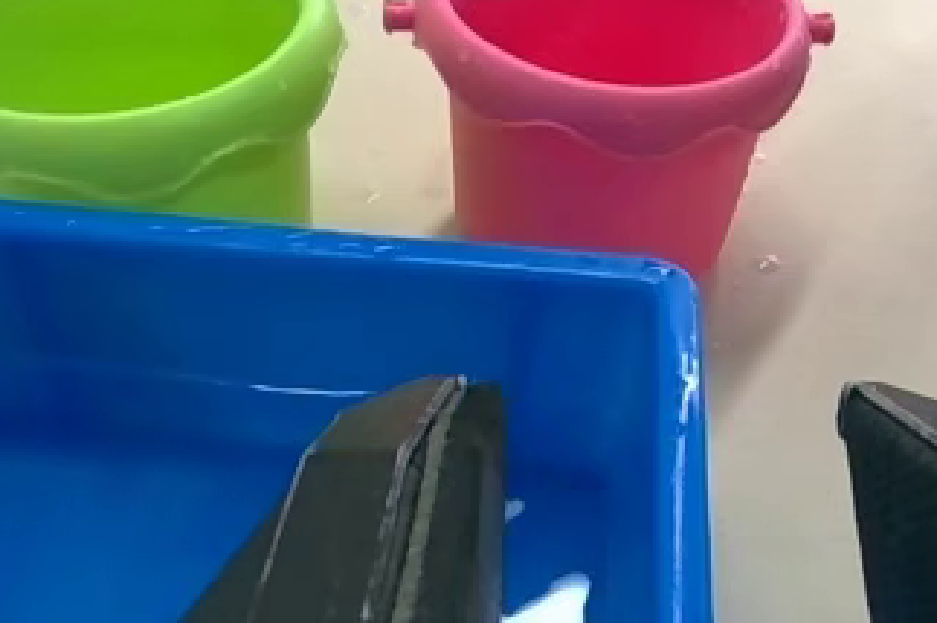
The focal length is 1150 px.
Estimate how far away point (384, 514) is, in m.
0.069
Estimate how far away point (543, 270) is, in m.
0.272
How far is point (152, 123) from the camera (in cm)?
27.9
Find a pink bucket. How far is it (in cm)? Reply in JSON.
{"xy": [694, 30], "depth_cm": 38.7}
